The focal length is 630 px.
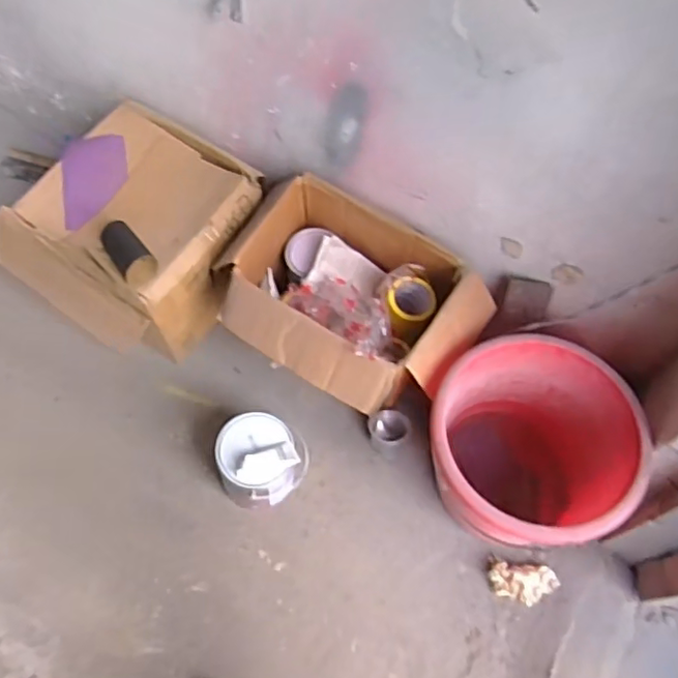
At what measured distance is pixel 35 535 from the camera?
1.297 meters

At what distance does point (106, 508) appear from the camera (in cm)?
134.4

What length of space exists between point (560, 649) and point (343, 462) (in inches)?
22.16

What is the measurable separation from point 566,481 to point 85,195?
1250 millimetres

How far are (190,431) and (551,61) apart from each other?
3.433ft

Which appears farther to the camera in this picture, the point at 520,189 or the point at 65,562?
the point at 65,562

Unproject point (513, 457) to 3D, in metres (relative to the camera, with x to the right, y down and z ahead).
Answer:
(0.391, 0.263, 1.428)

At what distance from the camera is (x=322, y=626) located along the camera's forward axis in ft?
4.192

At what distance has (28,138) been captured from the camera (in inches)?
73.72

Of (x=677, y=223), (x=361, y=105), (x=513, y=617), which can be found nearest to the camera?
(x=677, y=223)

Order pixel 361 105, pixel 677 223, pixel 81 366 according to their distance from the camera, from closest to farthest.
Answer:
pixel 677 223 → pixel 361 105 → pixel 81 366

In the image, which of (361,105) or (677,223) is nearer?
(677,223)

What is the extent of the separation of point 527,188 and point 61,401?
3.645 ft

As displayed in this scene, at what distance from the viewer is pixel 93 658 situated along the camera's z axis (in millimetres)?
1204

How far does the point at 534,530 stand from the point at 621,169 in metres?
0.614

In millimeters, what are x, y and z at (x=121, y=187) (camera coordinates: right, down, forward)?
(-499, -347, 1415)

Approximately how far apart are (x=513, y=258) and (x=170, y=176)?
2.550ft

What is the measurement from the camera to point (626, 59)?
0.865m

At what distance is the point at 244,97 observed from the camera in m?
1.330

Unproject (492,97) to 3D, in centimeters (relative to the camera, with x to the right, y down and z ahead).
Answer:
(24.6, -38.8, 100.3)

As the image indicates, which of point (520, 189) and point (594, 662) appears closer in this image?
point (520, 189)

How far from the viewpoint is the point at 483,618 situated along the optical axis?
1.315m

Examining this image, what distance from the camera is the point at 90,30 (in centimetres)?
147.5
